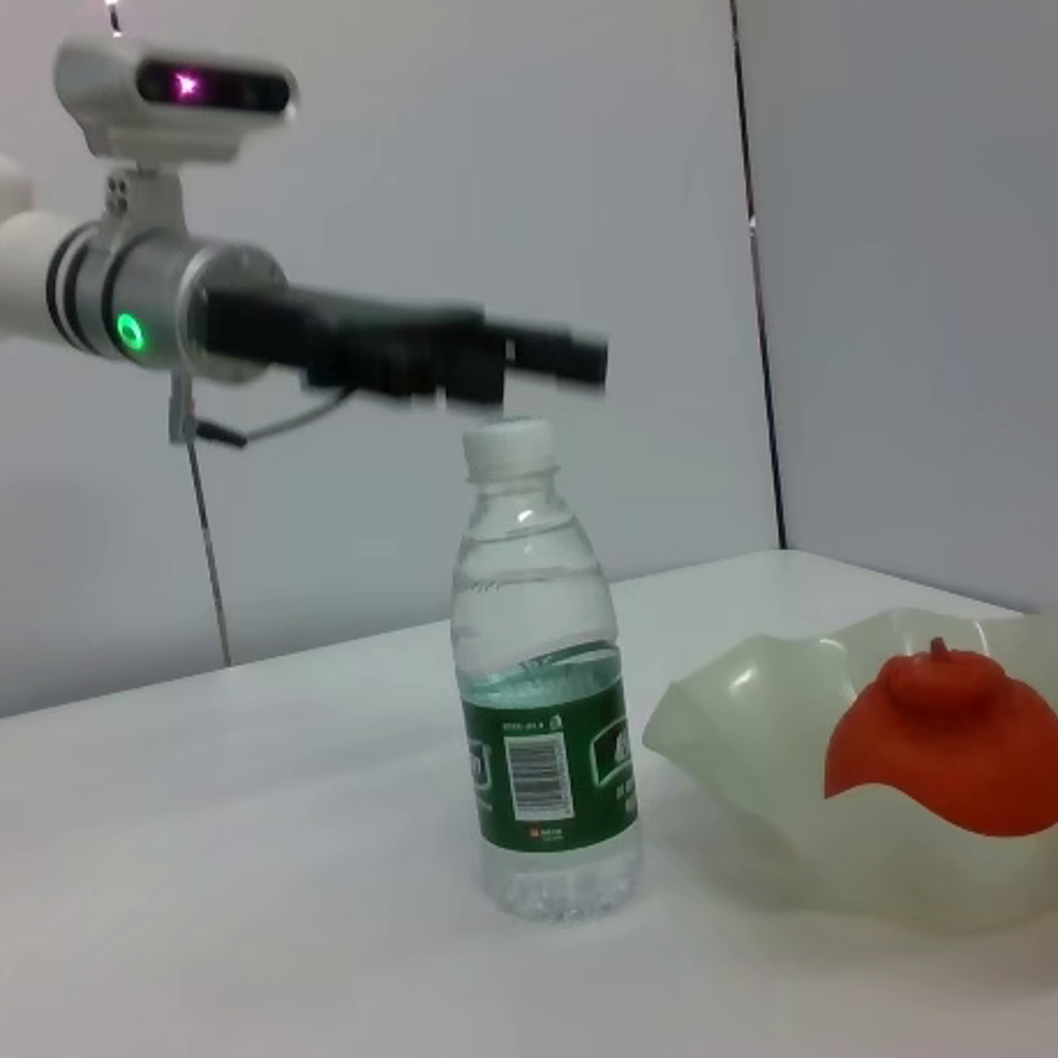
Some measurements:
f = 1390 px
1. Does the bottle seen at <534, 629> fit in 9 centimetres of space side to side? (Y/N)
Y
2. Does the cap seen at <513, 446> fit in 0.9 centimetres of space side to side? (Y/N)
N
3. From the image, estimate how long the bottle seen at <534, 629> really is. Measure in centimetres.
about 17.8 centimetres
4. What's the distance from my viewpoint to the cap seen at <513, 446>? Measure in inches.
about 18.8 inches
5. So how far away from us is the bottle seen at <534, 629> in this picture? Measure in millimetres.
about 482 millimetres
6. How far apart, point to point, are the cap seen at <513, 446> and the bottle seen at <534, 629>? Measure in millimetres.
about 63 millimetres
